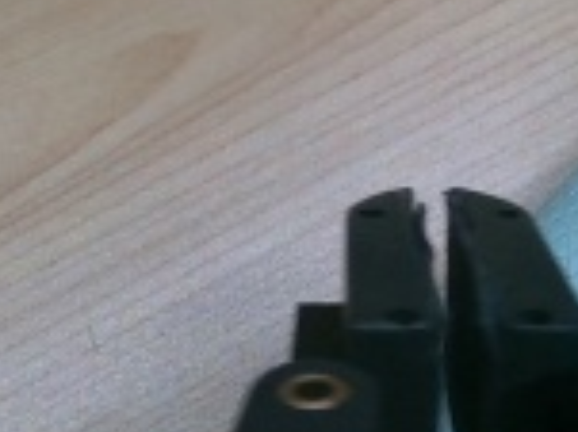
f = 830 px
(1) What depth does the camera see the point at (384,365) at (inches)?
Solution: roughly 3.1 in
(2) From the camera, how far is the point at (124,193) (inches)?
Solution: roughly 5.8 in
(3) Checking: how far is the point at (124,193) from the point at (537,5) (inches)?
Solution: roughly 3.6 in
(4) Measure how far the point at (488,78) and the point at (384,365) are from each other. Report lengths in inches.
Solution: roughly 3.8 in
(5) Camera-to-point at (407,173) range (inches)?
Solution: roughly 5.9 in
(6) Looking at this photo, what's the depth of the point at (537,5) (inches)?
Solution: roughly 6.7 in
